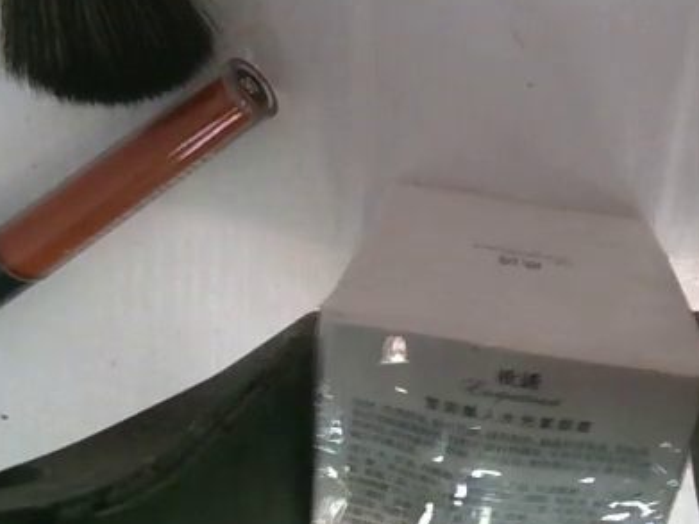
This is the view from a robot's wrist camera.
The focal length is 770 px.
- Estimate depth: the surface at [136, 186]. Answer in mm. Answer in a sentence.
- The z-distance from the camera to the surface at [136, 186] is 161 millimeters.
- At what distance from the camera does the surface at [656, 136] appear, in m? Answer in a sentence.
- In camera coordinates, the surface at [656, 136] has a depth of 0.14 meters.
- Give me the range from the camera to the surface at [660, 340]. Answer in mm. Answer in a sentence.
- The z-distance from the camera to the surface at [660, 340] is 111 millimeters.
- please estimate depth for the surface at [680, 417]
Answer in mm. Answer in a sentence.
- The surface at [680, 417] sits 106 millimeters from the camera.
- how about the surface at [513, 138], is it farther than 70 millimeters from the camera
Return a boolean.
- true
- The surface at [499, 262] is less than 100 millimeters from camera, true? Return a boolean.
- false
